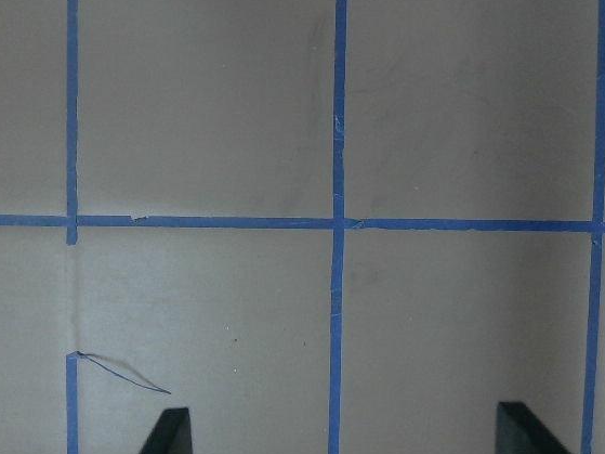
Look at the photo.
| camera depth of pixel column 227, row 213 (cm) | 46 |
| range to pixel column 521, row 270 (cm) | 46 |
| pixel column 273, row 398 camera depth (cm) | 47 |
| depth reading for pixel column 92, row 292 (cm) | 47 |
| pixel column 113, row 326 range from camera (cm) | 47 |
| camera-to-pixel column 74, row 85 distance (cm) | 46 |
| camera range to pixel column 226, row 284 (cm) | 47 |
